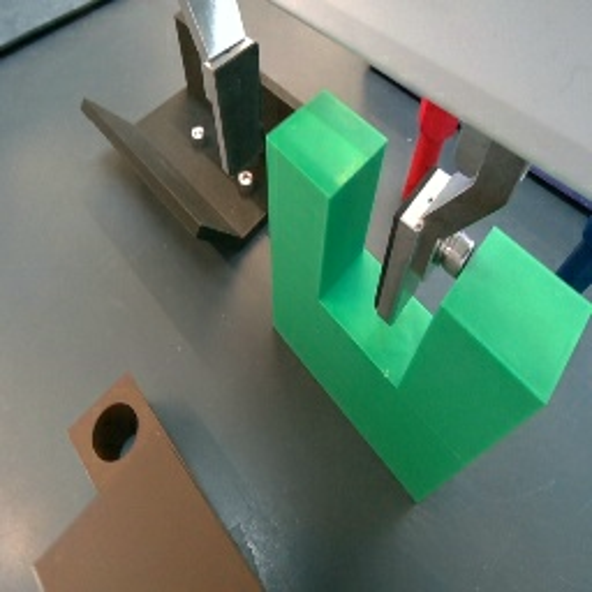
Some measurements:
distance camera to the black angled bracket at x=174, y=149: 26.0 centimeters.
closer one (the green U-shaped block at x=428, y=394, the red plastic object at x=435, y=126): The green U-shaped block.
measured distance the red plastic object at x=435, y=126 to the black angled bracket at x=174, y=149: 17.5 centimeters.
